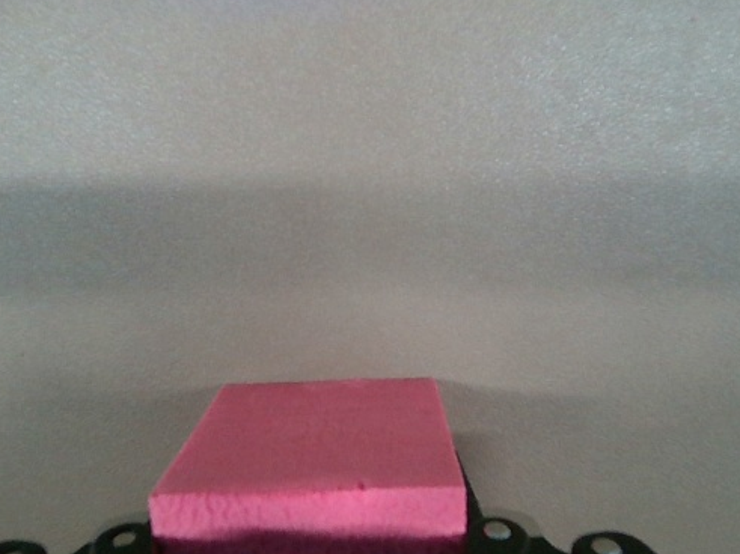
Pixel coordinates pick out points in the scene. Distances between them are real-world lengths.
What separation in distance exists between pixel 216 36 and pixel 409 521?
0.123 m

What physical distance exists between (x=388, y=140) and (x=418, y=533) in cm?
9.4

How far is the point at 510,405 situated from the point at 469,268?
42 millimetres

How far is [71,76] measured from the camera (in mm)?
150

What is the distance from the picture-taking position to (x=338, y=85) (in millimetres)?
150

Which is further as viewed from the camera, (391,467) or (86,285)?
(86,285)

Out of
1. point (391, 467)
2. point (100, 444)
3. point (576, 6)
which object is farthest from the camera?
point (100, 444)

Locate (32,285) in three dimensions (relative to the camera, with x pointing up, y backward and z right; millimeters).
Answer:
(-2, -161, -94)

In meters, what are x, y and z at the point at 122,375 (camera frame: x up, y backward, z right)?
(-0.028, -0.166, -0.070)

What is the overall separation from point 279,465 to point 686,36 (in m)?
0.144

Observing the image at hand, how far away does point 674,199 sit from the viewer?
6.11 inches

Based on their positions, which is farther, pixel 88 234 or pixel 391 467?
pixel 88 234

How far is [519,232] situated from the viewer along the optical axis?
157 millimetres

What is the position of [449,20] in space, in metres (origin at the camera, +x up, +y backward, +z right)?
(0.066, -0.146, 0.020)

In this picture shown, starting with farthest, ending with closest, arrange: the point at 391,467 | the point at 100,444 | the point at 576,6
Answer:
1. the point at 100,444
2. the point at 576,6
3. the point at 391,467

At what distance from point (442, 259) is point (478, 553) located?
0.075 m

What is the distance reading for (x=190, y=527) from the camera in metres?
0.110

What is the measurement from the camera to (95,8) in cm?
14.6

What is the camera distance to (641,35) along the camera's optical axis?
0.483ft

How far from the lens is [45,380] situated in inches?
6.55

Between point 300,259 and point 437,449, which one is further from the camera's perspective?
point 300,259

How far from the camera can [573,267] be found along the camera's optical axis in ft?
0.521

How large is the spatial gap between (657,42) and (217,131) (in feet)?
0.381
